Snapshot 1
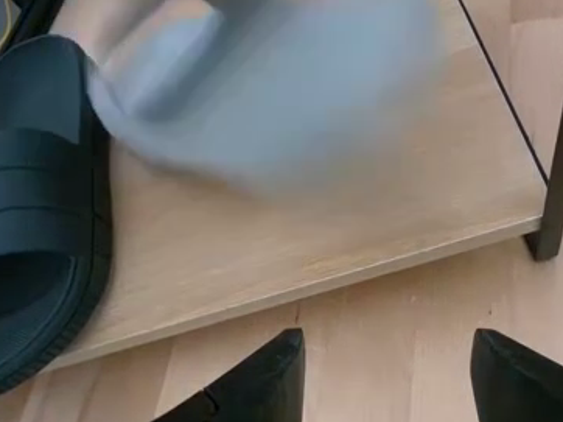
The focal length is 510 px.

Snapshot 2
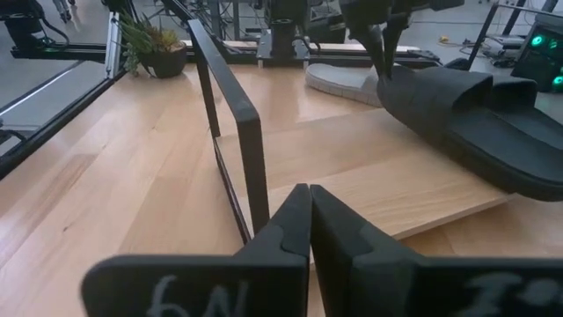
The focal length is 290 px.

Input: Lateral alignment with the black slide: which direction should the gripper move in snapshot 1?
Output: Left
